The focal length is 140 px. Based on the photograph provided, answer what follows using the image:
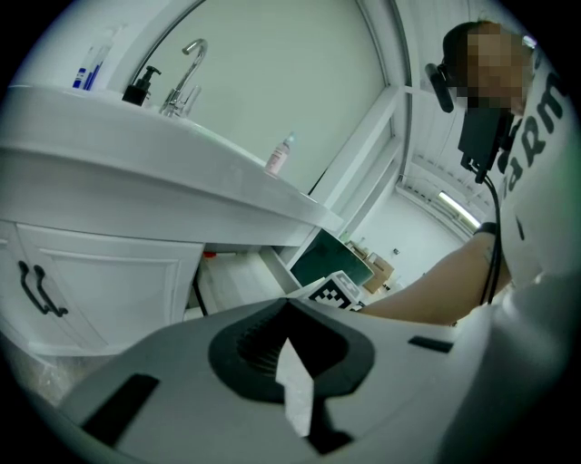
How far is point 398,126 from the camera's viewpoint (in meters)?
1.433

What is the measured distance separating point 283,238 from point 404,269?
14.029 feet

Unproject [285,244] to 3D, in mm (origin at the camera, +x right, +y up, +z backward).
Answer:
(-9, -30, -366)

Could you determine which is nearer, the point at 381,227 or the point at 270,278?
the point at 270,278

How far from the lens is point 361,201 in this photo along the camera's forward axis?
2.005 metres

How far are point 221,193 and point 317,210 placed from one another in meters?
0.197

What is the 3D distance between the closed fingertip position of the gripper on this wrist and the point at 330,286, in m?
0.119

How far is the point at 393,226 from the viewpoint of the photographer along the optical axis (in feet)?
10.643

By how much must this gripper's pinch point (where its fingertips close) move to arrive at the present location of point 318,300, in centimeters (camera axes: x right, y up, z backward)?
(4.0, -5.6, -9.7)

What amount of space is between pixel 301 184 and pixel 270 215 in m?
1.109

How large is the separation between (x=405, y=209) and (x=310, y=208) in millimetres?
4291

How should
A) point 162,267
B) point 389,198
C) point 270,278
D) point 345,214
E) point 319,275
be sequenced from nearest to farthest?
point 162,267 → point 270,278 → point 319,275 → point 345,214 → point 389,198

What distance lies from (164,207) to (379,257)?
2.945 metres

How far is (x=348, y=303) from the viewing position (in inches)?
7.34

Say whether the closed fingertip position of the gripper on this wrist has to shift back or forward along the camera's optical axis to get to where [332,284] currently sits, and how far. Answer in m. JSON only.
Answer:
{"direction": "forward", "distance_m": 0.097}

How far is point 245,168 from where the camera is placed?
0.426 feet

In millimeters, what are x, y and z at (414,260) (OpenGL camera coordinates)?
(3395, -746, -2907)

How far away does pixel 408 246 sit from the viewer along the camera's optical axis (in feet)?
9.901

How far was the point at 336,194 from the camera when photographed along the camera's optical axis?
4.513 ft

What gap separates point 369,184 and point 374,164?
14.13 inches

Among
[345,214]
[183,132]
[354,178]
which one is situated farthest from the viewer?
[345,214]

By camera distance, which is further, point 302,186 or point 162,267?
point 302,186

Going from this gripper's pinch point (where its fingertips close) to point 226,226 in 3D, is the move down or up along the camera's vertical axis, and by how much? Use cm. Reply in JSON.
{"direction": "up", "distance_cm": 6.4}

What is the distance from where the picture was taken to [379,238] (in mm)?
3424

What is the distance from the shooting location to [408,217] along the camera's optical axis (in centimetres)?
303.2

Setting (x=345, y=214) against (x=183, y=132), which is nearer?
(x=183, y=132)

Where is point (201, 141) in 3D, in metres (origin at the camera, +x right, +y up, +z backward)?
(-0.070, 0.074, -0.088)
